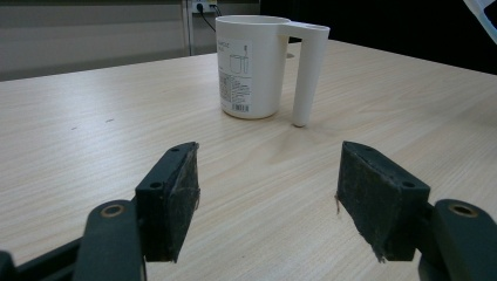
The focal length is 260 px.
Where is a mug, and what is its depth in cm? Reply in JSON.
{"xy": [258, 64], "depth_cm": 24.1}
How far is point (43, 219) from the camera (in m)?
0.155
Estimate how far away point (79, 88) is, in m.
0.338
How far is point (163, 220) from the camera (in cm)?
6.8
